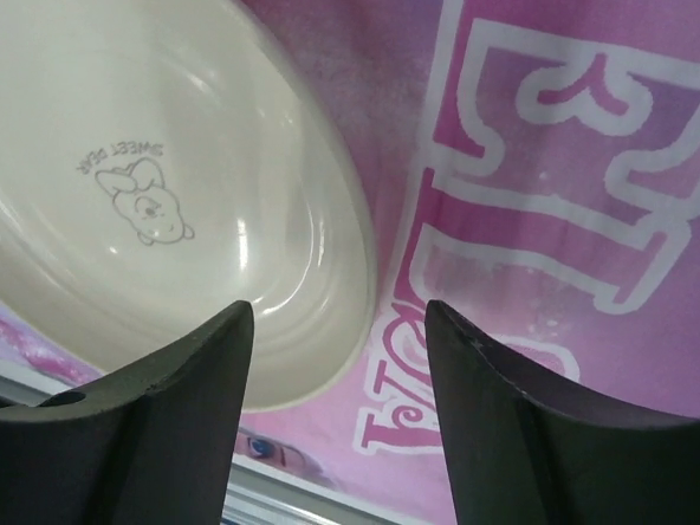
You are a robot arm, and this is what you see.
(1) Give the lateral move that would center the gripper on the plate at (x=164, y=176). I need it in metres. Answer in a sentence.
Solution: To be in line with the plate at (x=164, y=176), the fingertips should slide 0.063m to the left.
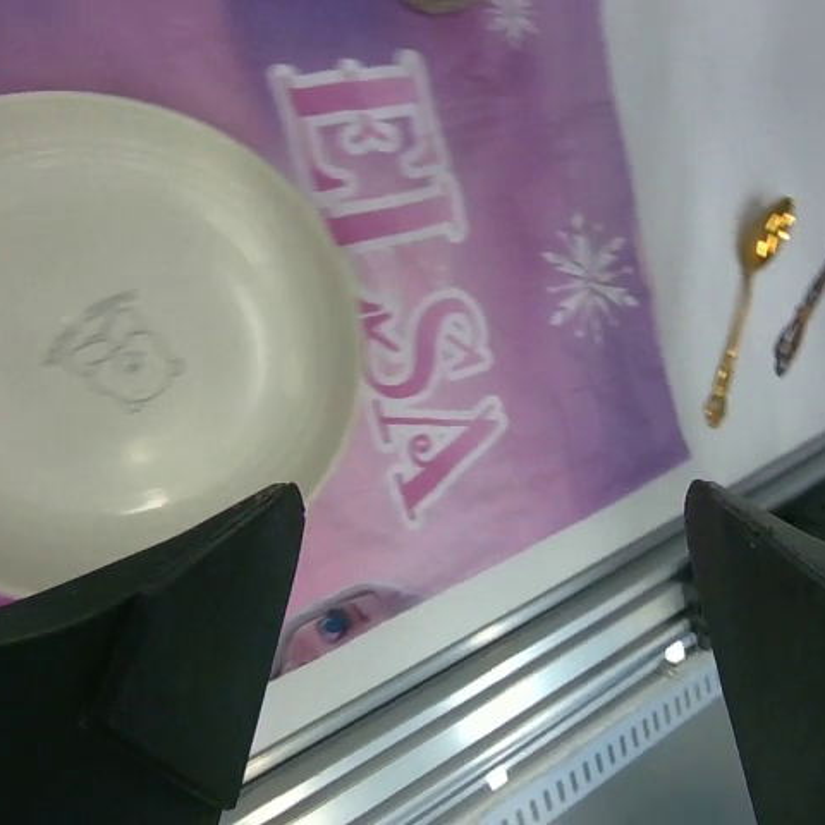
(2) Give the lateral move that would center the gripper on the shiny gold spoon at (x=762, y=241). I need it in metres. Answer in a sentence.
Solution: To be in line with the shiny gold spoon at (x=762, y=241), the fingertips should slide 0.187m to the right.
